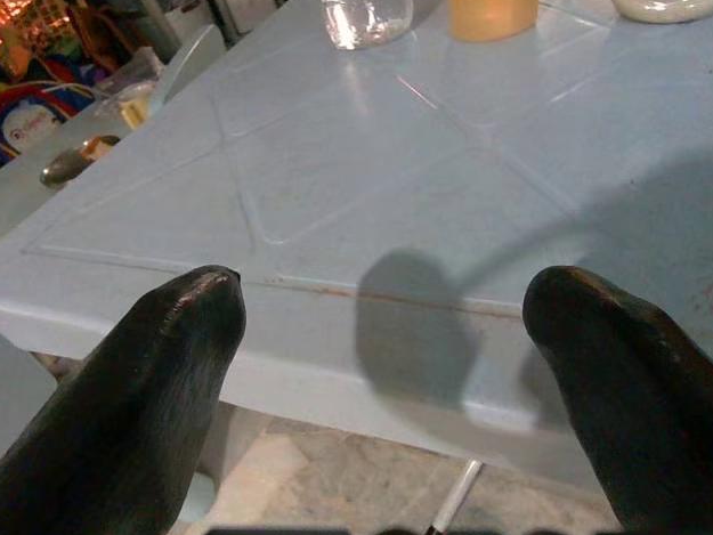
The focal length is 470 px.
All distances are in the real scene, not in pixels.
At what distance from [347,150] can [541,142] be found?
0.298 feet

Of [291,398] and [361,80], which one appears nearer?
[291,398]

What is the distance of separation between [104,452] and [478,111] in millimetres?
223

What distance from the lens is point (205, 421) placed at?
84 millimetres

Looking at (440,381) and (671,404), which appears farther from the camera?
(440,381)

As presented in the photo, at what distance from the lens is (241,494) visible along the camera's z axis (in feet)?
2.883

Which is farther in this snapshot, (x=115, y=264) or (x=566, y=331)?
(x=115, y=264)

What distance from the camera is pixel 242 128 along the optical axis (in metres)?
0.288

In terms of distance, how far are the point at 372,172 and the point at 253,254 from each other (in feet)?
0.215

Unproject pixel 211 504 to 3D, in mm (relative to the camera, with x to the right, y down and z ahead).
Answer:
(-272, 445, 870)

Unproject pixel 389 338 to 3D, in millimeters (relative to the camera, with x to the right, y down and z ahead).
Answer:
(10, 22, 144)

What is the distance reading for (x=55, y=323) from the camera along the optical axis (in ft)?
0.650

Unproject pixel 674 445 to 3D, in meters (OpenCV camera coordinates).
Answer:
(0.043, 0.024, 0.062)

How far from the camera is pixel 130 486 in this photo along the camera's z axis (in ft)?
0.199

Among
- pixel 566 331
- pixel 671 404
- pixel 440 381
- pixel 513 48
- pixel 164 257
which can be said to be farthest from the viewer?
pixel 513 48

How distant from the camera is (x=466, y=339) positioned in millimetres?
139

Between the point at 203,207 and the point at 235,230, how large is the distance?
1.37 inches

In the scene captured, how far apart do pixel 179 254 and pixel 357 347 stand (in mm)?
102

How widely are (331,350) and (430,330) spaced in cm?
3.2

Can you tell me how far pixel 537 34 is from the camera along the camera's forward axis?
0.278 m

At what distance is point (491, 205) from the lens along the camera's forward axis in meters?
0.176

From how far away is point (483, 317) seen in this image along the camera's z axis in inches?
5.62

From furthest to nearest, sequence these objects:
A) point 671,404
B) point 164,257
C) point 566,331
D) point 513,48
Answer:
point 513,48, point 164,257, point 566,331, point 671,404
